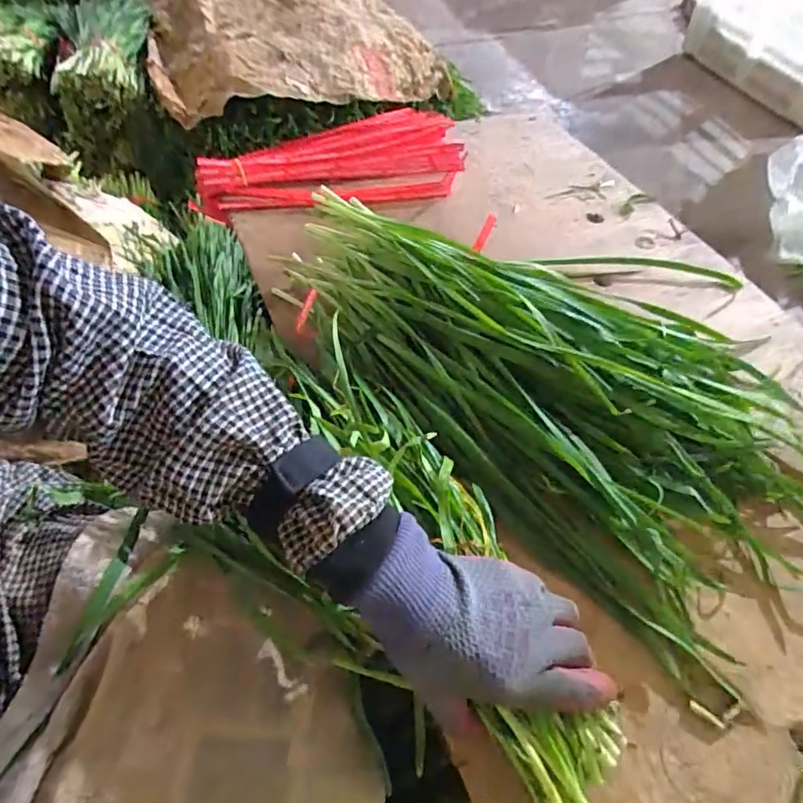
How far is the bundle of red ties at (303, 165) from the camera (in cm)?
66.7
